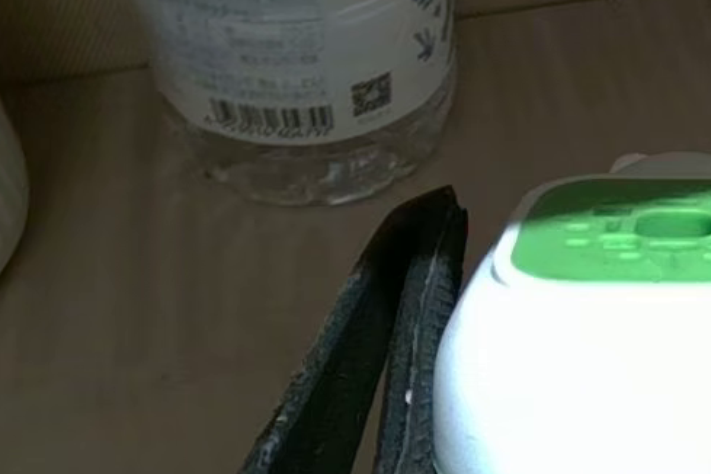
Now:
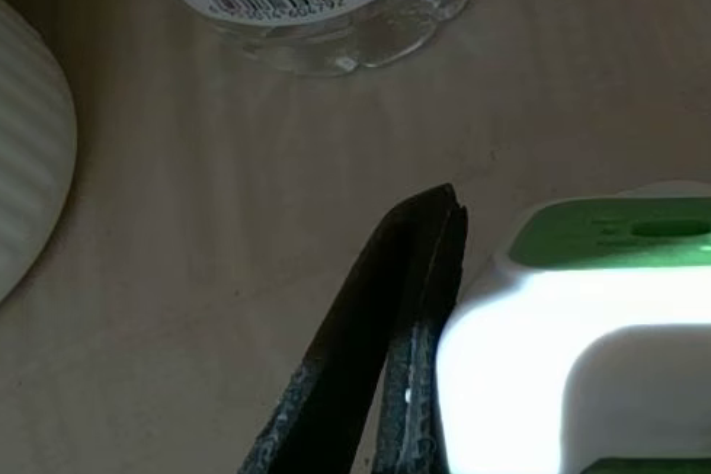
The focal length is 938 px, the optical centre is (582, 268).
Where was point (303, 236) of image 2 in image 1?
[236, 335]
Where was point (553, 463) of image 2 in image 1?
moved
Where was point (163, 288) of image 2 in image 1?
[83, 366]
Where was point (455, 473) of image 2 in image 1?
on the gripper
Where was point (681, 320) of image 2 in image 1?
moved
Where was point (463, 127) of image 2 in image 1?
hidden
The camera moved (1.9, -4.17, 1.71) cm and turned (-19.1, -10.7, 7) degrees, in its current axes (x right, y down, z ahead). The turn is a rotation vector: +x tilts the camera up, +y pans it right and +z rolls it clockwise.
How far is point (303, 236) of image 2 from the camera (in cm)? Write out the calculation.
In image 1: (236, 335)
Lens distortion: small
Corrected for the turn = (236, 335) rotated by (19.1, 10.7, -7) degrees = (410, 52)
Shift in y = 52 - 236 = -184 px
Pixels from centre = 52 - 268 = -216 px
Depth = (focal length * move down - pixels from centre * move ahead) / shift = (938 * (-4.17) - (-216) * 1.71) / (-184) = (-3911.46 - (-369.36)) / (-184) = -3542.1 / (-184) = 19.3 cm
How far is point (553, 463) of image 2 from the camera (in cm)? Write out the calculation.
In image 1: it moved, so can't triangulate
Estimated depth ~ 8.1 cm
